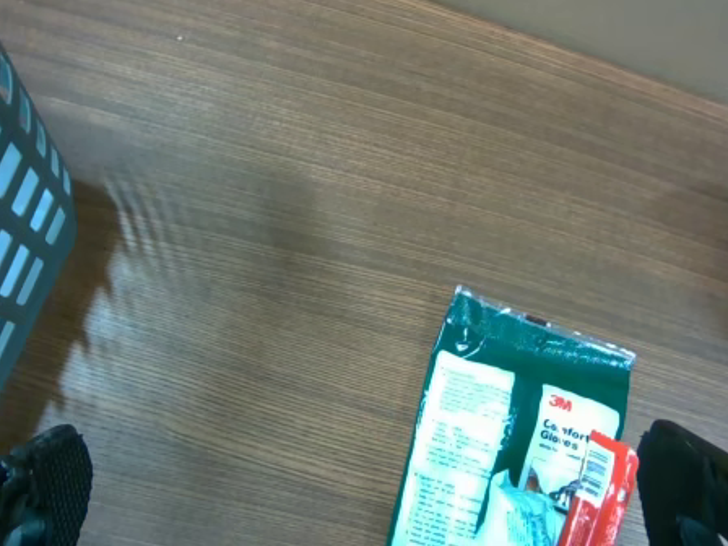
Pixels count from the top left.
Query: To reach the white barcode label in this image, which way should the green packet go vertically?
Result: down
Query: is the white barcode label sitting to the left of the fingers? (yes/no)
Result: no
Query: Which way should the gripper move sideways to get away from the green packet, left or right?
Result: left
